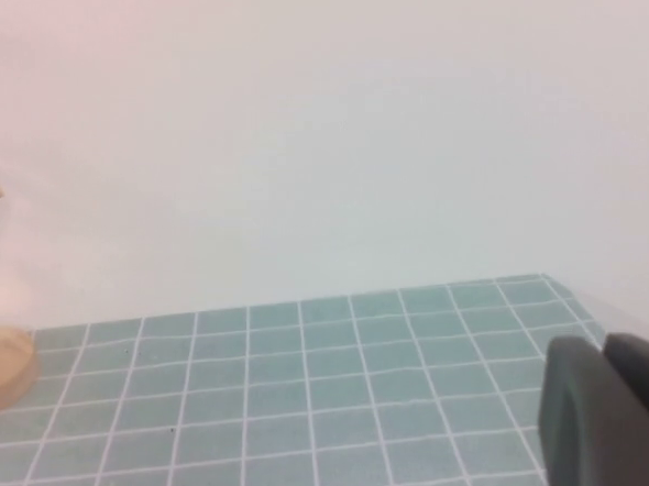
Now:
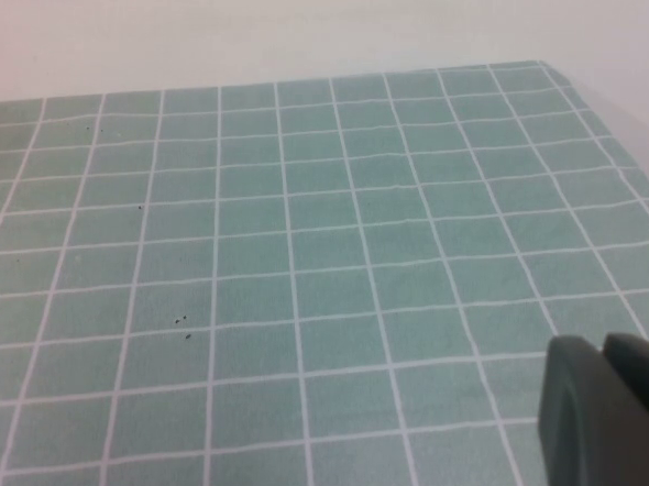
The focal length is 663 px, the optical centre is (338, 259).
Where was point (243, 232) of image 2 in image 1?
[269, 452]
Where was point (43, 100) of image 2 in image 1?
[87, 326]
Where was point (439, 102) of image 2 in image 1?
[451, 315]
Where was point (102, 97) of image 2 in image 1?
[142, 321]
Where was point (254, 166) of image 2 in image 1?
[280, 383]
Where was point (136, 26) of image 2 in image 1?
[176, 259]
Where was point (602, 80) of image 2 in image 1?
[602, 290]
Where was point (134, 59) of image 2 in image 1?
[172, 286]
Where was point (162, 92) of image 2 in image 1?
[196, 314]
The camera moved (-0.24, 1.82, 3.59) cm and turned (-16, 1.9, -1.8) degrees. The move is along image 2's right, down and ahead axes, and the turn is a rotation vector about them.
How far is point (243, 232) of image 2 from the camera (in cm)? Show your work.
In image 1: (269, 452)
Lens distortion: small
With the camera's turn undone = (269, 452) rotated by (16, -1.9, 1.8) degrees = (247, 260)
Disparity in y = 260 - 232 = 28 px
Pixels from centre = 260 - 259 = 1 px
Depth = (focal length * move down - pixels from centre * move ahead) / disparity = (663 * 1.82 - 1 * 3.59) / 28 = (1206.66 - 3.59) / 28 = 1203.07 / 28 = 43.0 cm
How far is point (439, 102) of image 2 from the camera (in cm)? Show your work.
In image 1: (451, 315)
Lens distortion: small
With the camera's turn undone = (451, 315) rotated by (16, -1.9, 1.8) degrees = (431, 132)
Disparity in y = 132 - 102 = 30 px
Pixels from centre = 132 - 259 = -127 px
Depth = (focal length * move down - pixels from centre * move ahead) / disparity = (663 * 1.82 - (-127) * 3.59) / 30 = (1206.66 - (-455.93)) / 30 = 1662.59 / 30 = 55.4 cm
